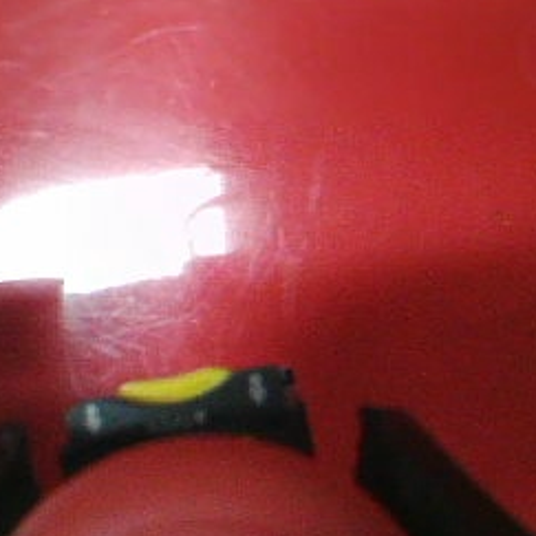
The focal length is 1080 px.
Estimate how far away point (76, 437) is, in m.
0.112
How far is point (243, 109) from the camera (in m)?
0.196
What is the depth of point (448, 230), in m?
0.192
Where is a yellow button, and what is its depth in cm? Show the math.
Location: (179, 387)
Endpoints: (123, 397), (227, 379)
Span in pixels = √((227 - 123)² + (397 - 379)²) = 106 px
Physical span ≈ 1.1 cm
Distance = focal length · physical span / span in pixels = 1080 · 1.1 / 106 = 11.2 cm
